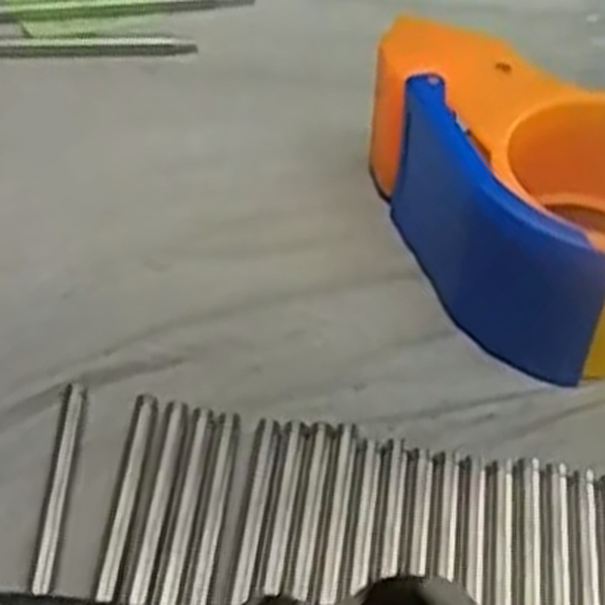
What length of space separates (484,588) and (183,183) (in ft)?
0.68

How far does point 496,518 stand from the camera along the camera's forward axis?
34.2cm

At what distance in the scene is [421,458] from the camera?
35.8cm

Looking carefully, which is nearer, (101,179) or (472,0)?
(101,179)

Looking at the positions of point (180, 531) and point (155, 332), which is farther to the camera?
point (155, 332)

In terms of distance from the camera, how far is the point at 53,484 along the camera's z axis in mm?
358

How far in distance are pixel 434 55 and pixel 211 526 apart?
0.601 feet

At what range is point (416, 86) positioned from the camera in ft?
1.34

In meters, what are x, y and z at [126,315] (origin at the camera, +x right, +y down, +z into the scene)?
(-0.060, 0.004, 0.405)

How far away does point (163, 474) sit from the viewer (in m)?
0.36

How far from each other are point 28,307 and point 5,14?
0.676 feet

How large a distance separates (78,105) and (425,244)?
176 millimetres

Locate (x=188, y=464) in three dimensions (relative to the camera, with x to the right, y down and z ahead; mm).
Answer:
(-35, 49, 358)

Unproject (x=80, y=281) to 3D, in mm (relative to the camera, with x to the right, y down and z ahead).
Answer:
(-79, -8, 422)

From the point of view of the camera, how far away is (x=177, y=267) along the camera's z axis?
0.43 meters

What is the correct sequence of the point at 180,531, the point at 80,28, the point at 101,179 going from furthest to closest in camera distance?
the point at 80,28, the point at 101,179, the point at 180,531

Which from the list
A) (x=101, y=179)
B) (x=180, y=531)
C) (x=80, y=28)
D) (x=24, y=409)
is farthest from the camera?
(x=80, y=28)

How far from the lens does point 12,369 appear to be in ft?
1.29

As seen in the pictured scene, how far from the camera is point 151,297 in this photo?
41.2 centimetres

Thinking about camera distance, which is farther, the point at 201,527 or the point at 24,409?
the point at 24,409

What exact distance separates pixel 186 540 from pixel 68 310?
11.1cm

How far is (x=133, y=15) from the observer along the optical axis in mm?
567

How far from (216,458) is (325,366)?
5.4 cm
